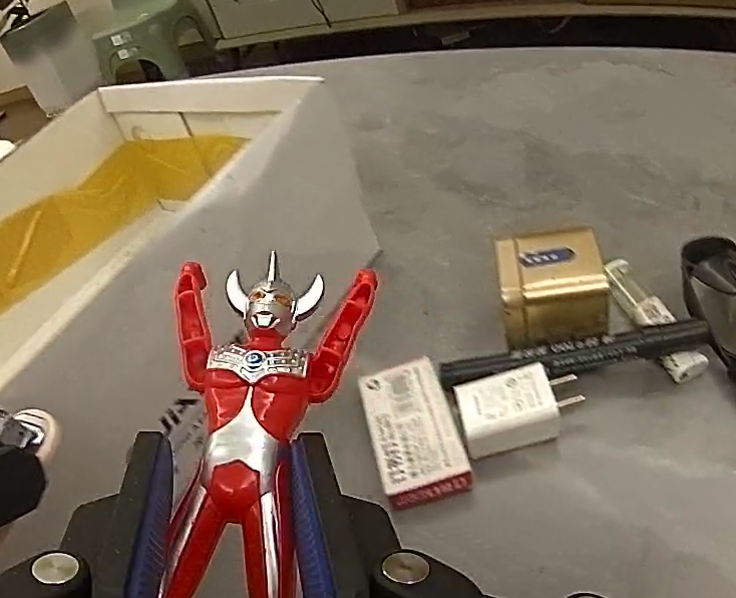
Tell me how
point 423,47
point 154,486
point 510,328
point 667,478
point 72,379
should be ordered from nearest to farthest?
point 154,486, point 72,379, point 667,478, point 510,328, point 423,47

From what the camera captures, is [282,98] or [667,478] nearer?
[667,478]

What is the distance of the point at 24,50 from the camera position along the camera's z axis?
82.46 inches

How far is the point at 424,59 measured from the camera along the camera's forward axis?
1.966 feet

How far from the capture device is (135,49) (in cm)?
189.1

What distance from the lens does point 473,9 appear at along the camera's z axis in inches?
58.93

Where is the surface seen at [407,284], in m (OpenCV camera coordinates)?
(0.024, -0.008, 0.364)

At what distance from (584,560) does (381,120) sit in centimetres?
40.3

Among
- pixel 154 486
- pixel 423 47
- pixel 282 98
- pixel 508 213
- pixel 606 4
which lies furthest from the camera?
pixel 423 47

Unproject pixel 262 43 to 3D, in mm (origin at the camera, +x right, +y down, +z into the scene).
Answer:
(-304, -800, 1792)

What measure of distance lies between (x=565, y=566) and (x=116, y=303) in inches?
8.18

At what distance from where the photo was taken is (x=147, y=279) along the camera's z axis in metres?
0.236

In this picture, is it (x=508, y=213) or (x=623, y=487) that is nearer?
(x=623, y=487)

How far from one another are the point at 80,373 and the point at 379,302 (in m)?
0.186

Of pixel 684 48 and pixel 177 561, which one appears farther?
pixel 684 48

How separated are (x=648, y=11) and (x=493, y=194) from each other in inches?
49.09

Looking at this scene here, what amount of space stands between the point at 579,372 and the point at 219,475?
224 millimetres

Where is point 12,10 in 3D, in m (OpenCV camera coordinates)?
(-1.431, -1.240, 2.064)

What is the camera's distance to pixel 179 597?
0.332ft

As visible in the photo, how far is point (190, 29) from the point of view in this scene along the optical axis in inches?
80.33

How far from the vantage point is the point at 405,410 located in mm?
279

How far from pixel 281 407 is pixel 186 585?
39 millimetres

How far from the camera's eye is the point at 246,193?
27.5 cm
